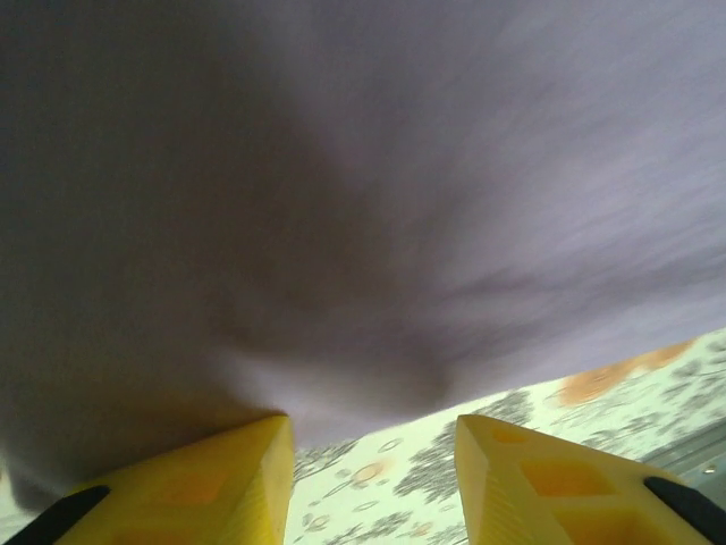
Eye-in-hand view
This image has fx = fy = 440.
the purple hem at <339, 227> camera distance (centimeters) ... 7.7
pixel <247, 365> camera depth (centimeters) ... 8.0
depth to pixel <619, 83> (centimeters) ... 8.0
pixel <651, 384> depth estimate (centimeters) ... 19.7
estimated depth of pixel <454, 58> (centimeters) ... 6.9
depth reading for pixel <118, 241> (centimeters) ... 6.4
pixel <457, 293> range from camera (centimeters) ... 9.5
